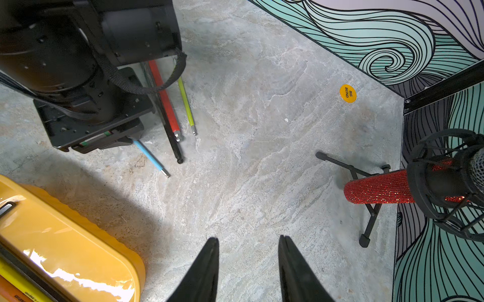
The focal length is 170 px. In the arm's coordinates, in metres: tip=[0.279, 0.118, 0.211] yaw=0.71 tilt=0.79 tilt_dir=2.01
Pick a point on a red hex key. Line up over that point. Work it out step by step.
Red hex key: at (165, 96)
Where the gripper would land: (213, 217)
Error right in the picture ≈ -0.100 m
Error up in the picture ≈ 0.198 m
Picture right, in the arm's axes = (cos(yaw), sin(yaw)) = (cos(0.71), sin(0.71)) = (0.758, 0.652)
Picture up, in the arm's axes = (-sin(yaw), cos(yaw)) = (-0.652, 0.758)
Move = error right × picture right + error up × picture up = -0.100 × (0.758, 0.652) + 0.198 × (-0.652, 0.758) = (-0.205, 0.085) m
New position = tip + move = (0.279, 0.118) + (-0.205, 0.085) = (0.074, 0.203) m
Distance to move = √((-0.205)² + 0.085²) = 0.222 m
Lined up before moving (within 0.02 m)? 0.222 ≥ 0.02, so no
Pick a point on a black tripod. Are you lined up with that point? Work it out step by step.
Black tripod: at (372, 220)
Where the gripper would land: (213, 217)
Error right in the picture ≈ 0.321 m
Error up in the picture ≈ -0.009 m
Picture right, in the arm's axes = (cos(yaw), sin(yaw)) = (cos(0.71), sin(0.71)) = (0.758, 0.652)
Picture up, in the arm's axes = (-sin(yaw), cos(yaw)) = (-0.652, 0.758)
Move = error right × picture right + error up × picture up = 0.321 × (0.758, 0.652) + (-0.009) × (-0.652, 0.758) = (0.249, 0.202) m
New position = tip + move = (0.279, 0.118) + (0.249, 0.202) = (0.528, 0.320) m
Distance to move = √(0.249² + 0.202²) = 0.321 m
Lined up (within 0.02 m)? 0.321 ≥ 0.02, so no
